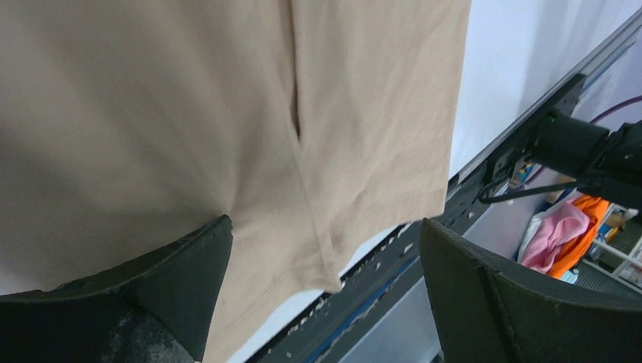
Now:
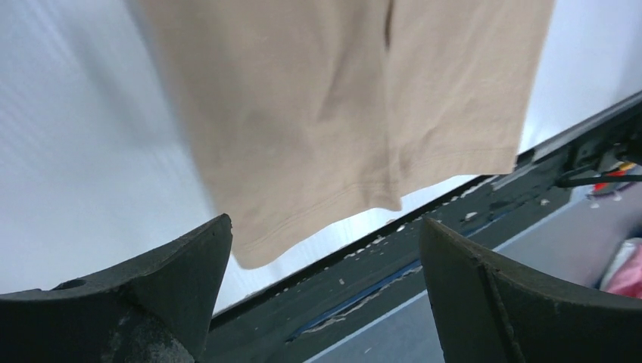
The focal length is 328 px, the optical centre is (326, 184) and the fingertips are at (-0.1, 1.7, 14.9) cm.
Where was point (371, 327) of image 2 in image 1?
out of view
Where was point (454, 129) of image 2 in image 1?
[383, 187]
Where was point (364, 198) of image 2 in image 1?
[299, 284]
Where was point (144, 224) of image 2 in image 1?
out of view
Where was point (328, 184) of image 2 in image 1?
[255, 286]
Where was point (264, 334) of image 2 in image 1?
out of view
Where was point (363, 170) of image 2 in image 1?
[292, 258]
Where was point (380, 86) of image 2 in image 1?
[297, 179]
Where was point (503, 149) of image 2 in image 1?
[433, 192]
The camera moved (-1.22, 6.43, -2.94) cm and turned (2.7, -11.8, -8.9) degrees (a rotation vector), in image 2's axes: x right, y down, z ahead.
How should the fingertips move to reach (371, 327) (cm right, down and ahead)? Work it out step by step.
In image 1: out of view, so can't triangulate
Depth ~ 36.0 cm
Right of the camera = (x - centre x) * depth / focal length = (371 - 326) * 36.0 / 328 = 4.9 cm
Down from the camera = (y - centre y) * depth / focal length = (327 - 184) * 36.0 / 328 = 15.7 cm
Offset = (right, down, depth) - fingertips = (4.9, 15.7, 36.0) - (-0.1, 1.7, 14.9) = (5.0, 14.0, 21.1) cm
Between the fingers? no
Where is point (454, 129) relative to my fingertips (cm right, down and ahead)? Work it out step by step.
In image 1: (383, 187)
Lens distortion: small
Without the rotation = (383, 187) rotated by (-2.7, 11.8, 8.9) degrees = (454, 218)
Disparity in y = 218 - 129 = 89 px
Pixels from centre = 218 - 184 = 34 px
Depth = (focal length * move down - pixels from centre * move ahead) / disparity = (328 * 6.43 - 34 * (-2.94)) / 89 = (2109.04 - (-99.96)) / 89 = 2209 / 89 = 24.8 cm
Right of the camera = (x - centre x) * depth / focal length = (454 - 326) * 24.8 / 328 = 9.7 cm
Down from the camera = (y - centre y) * depth / focal length = (129 - 184) * 24.8 / 328 = -4.2 cm
Offset = (right, down, depth) - fingertips = (9.7, -4.2, 24.8) - (-0.1, 1.7, 14.9) = (9.8, -5.9, 9.9) cm
Between the fingers? no
